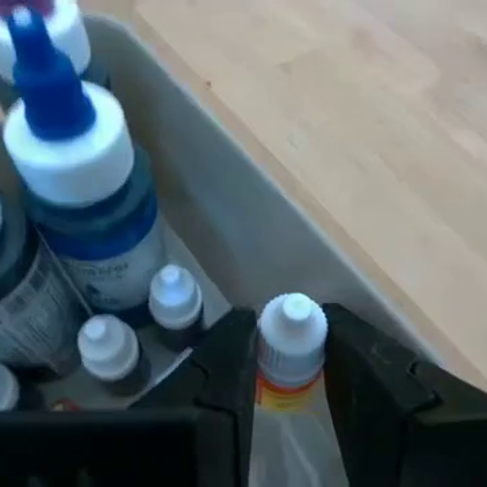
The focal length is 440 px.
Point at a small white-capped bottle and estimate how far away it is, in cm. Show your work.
Location: (176, 303)
Edges: (150, 309), (202, 306)
Span in pixels = sqrt((202 - 150)**2 + (309 - 306)**2) = 52 px
Physical span ~ 1.7 cm
Depth = focal length * physical span / span in pixels = 440 * 1.7 / 52 = 14.4 cm
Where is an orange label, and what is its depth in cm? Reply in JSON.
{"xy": [277, 398], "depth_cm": 10.4}
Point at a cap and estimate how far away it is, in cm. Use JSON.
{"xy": [292, 322], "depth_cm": 8.9}
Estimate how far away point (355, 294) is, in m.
0.109
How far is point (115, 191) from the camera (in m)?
0.110
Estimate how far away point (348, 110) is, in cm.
25.3
